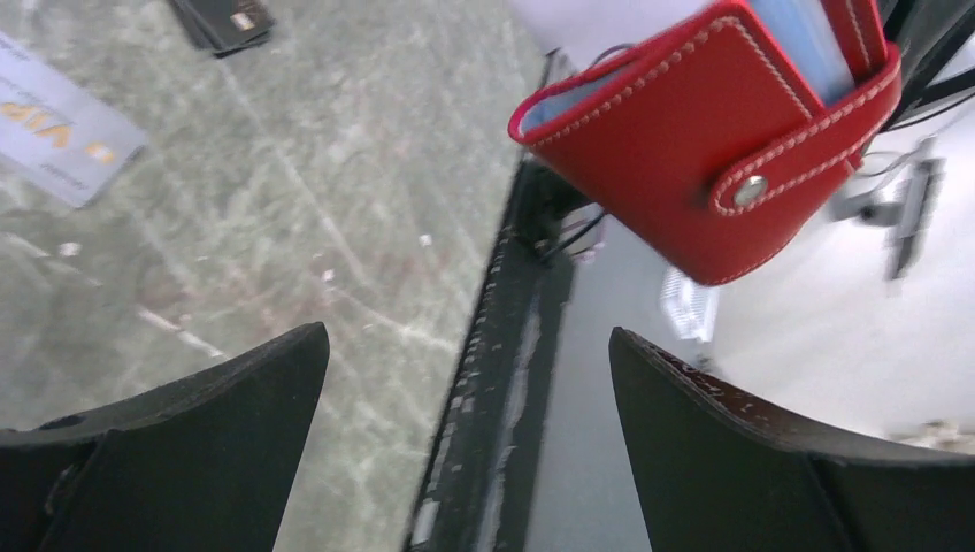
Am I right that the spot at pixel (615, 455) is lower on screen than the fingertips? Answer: Yes.
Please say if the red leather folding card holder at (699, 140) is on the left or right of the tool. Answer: Right.
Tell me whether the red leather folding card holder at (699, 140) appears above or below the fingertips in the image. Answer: Above.
